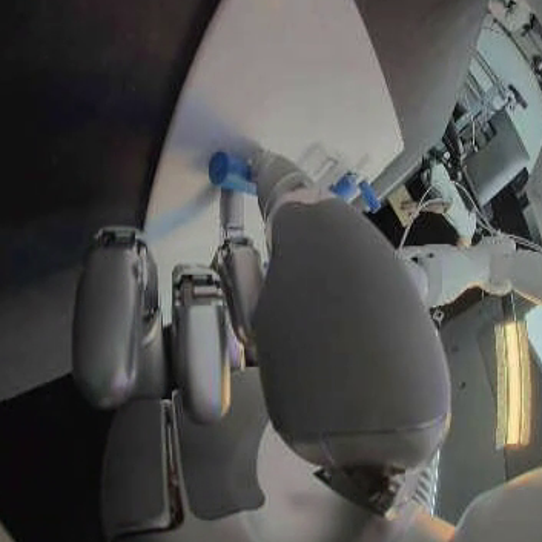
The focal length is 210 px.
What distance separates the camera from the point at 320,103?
0.106 metres

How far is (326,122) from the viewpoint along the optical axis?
123 millimetres

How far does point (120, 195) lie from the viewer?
8.3 cm

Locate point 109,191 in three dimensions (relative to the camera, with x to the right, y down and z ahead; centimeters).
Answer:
(-7.6, -2.8, 7.7)

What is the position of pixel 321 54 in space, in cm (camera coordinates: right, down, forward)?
(2.4, -8.2, 7.5)

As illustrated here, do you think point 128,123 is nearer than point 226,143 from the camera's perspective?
Yes

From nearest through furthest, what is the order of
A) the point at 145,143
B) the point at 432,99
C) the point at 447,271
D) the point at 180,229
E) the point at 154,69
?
the point at 154,69 < the point at 145,143 < the point at 180,229 < the point at 432,99 < the point at 447,271

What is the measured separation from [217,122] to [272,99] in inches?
1.13

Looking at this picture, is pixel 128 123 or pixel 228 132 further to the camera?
pixel 228 132

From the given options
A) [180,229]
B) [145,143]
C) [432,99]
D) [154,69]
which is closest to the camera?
[154,69]

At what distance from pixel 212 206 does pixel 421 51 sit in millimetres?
194

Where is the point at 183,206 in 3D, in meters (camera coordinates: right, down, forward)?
(-0.052, -0.030, 0.115)

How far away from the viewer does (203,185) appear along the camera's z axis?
111mm

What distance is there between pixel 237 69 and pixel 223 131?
2.6 cm

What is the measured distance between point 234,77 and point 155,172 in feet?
0.165

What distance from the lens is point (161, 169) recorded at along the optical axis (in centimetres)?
8.4

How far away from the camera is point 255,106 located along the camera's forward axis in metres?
0.085

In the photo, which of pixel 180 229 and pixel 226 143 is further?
pixel 180 229

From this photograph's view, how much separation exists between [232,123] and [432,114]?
1.157 ft

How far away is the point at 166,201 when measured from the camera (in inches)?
4.05

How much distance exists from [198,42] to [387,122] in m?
0.200

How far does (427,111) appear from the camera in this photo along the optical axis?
0.711 ft

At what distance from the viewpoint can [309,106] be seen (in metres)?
0.103
